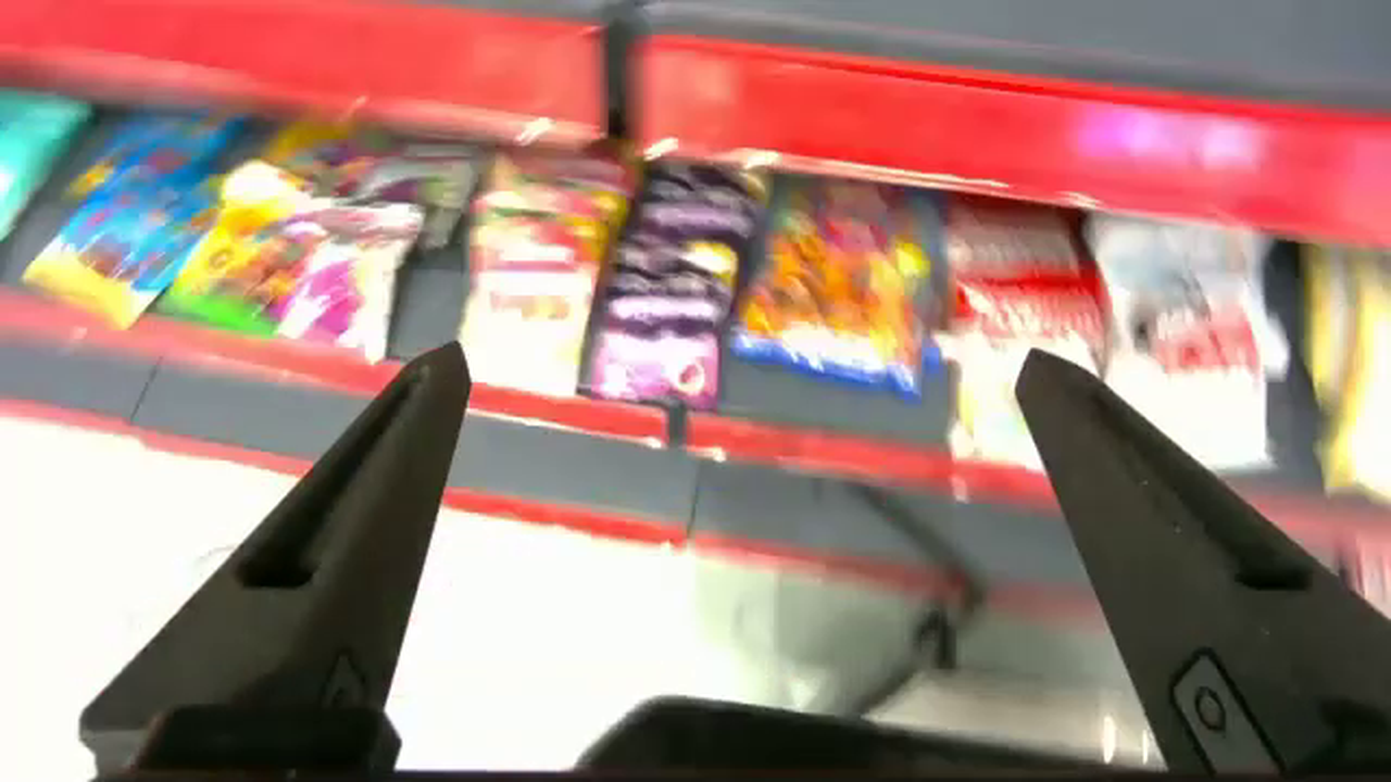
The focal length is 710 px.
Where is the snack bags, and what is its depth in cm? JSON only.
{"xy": [650, 283], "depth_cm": 64.4}
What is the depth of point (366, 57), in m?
0.27
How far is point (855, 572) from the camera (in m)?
0.99
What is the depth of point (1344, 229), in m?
0.24
